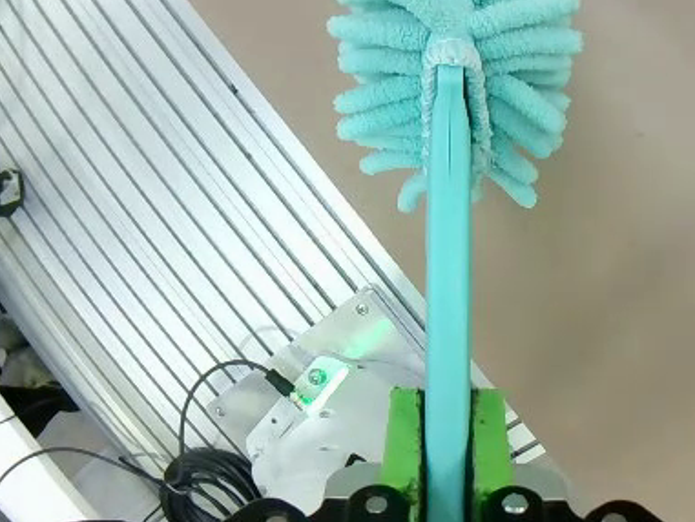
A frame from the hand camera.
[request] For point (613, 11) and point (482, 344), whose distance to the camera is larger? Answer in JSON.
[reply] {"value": "point (482, 344)"}
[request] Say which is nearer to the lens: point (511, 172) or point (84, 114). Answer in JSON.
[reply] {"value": "point (511, 172)"}
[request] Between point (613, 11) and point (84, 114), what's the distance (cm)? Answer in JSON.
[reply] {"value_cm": 52.2}
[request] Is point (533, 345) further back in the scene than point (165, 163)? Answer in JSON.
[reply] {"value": false}
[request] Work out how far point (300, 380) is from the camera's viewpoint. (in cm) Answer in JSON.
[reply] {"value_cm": 62.3}
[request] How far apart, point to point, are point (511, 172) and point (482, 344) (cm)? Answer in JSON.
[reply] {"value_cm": 28.4}
